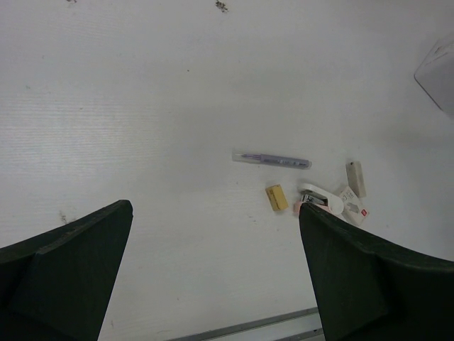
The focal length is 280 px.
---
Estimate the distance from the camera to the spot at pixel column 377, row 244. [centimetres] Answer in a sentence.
That's 8.7 centimetres.
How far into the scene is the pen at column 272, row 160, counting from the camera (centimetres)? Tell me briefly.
About 37.8 centimetres.
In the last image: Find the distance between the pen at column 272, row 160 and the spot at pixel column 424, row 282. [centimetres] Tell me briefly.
Approximately 32.5 centimetres.
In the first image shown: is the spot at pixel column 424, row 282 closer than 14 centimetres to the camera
Yes
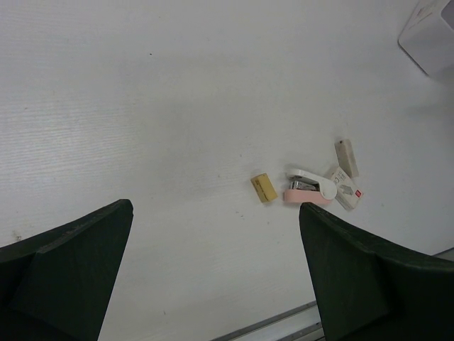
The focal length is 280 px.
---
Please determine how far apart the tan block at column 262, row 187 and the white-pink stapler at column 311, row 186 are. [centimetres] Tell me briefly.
Approximately 6.7 centimetres.
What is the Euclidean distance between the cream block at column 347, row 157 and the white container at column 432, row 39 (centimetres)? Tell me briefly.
roughly 26.6 centimetres
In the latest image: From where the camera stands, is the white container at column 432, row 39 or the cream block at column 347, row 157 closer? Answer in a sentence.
The cream block is the nearer one.
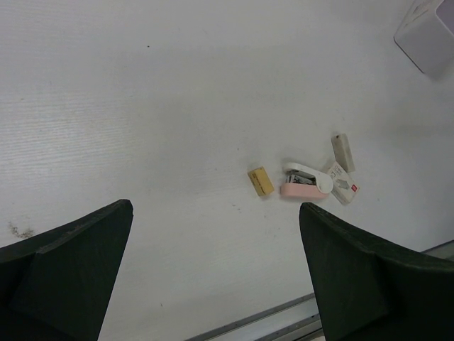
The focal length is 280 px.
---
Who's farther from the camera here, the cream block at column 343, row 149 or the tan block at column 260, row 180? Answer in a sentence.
The cream block is the more distant one.
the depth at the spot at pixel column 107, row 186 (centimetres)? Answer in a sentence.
Its depth is about 28.1 centimetres.
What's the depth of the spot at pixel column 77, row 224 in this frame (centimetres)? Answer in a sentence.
I'd say 10.6 centimetres.
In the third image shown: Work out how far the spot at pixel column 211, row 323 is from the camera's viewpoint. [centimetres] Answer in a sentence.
It's roughly 29.6 centimetres from the lens.
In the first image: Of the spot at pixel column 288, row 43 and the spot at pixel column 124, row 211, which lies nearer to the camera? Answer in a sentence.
It's the spot at pixel column 124, row 211.
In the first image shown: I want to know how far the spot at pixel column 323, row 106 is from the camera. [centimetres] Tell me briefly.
Approximately 43.1 centimetres.
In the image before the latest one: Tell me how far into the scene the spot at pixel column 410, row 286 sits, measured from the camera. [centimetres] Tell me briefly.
Roughly 6.1 centimetres.
